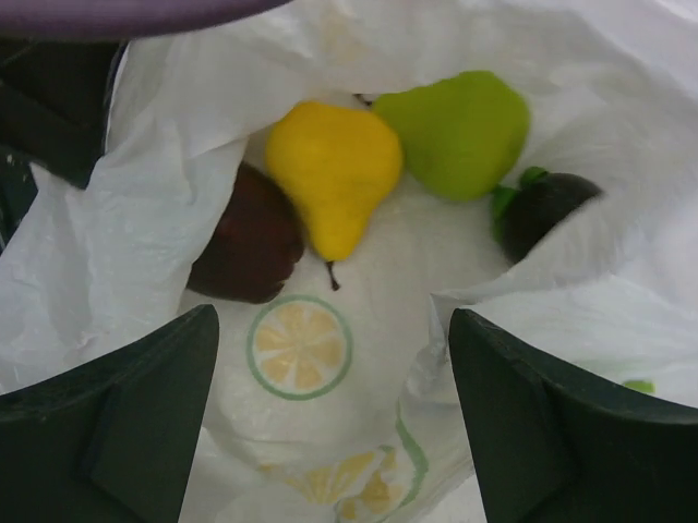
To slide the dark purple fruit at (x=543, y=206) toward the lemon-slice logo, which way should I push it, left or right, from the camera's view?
left
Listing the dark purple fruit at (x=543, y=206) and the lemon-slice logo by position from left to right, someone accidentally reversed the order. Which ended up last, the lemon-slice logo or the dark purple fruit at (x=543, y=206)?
the lemon-slice logo
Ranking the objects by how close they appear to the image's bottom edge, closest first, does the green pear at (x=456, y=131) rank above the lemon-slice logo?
no
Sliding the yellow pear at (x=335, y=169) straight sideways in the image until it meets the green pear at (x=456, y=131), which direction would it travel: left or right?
right
